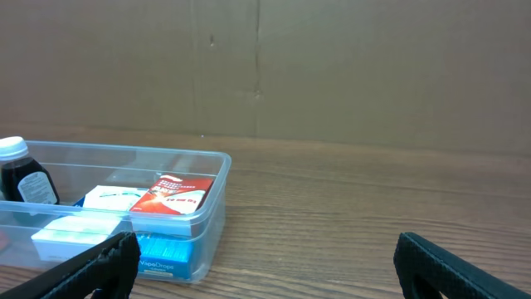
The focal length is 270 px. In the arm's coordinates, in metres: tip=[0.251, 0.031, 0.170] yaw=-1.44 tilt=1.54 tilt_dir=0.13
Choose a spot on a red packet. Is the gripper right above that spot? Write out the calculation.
Red packet: pixel (174, 198)
Where the gripper would land: below the image
Gap right in the image ≈ -0.103 m
Gap up in the image ≈ 0.185 m
Image right, in the arm's axes = (cos(yaw), sin(yaw)) = (cos(-1.44), sin(-1.44)) = (0.130, -0.991)
Image up, in the arm's axes = (-sin(yaw), cos(yaw)) = (0.991, 0.130)
Move = gap right · image right + gap up · image up = -0.103 · (0.130, -0.991) + 0.185 · (0.991, 0.130) = (0.170, 0.126) m
Target = tip + move = (0.251, 0.031) + (0.170, 0.126) = (0.421, 0.157) m
Length of the move = √(0.170² + 0.126²) = 0.212 m
Lined up (within 0.02 m)? 0.212 ≥ 0.02, so no
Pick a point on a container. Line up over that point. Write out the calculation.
Container: pixel (84, 165)
Where the gripper would land: below the image
Gap right in the image ≈ -0.255 m
Gap up in the image ≈ 0.261 m
Image right, in the arm's axes = (cos(yaw), sin(yaw)) = (cos(-1.44), sin(-1.44)) = (0.130, -0.991)
Image up, in the arm's axes = (-sin(yaw), cos(yaw)) = (0.991, 0.130)
Move = gap right · image right + gap up · image up = -0.255 · (0.130, -0.991) + 0.261 · (0.991, 0.130) = (0.226, 0.287) m
Target = tip + move = (0.251, 0.031) + (0.226, 0.287) = (0.477, 0.318) m
Length of the move = √(0.226² + 0.287²) = 0.365 m
Already lined up (within 0.02 m)? 0.365 ≥ 0.02, so no
